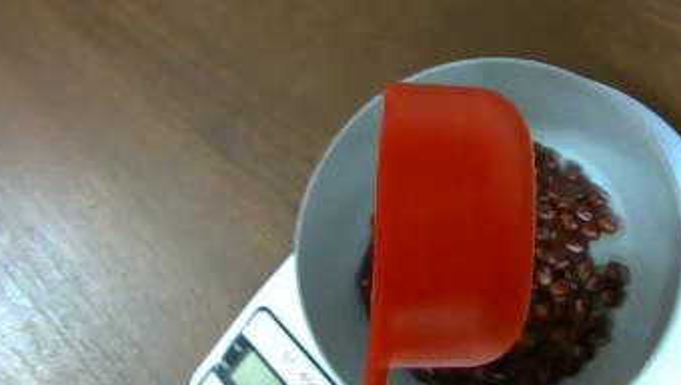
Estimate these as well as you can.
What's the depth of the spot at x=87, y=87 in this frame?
About 0.392 m from the camera.
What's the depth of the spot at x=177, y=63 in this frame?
About 0.370 m from the camera.
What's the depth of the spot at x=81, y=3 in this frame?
About 0.410 m from the camera.
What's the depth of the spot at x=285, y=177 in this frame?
About 0.327 m from the camera.
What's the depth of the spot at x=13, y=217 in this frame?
About 0.391 m from the camera.
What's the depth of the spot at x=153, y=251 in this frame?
About 0.347 m from the camera.
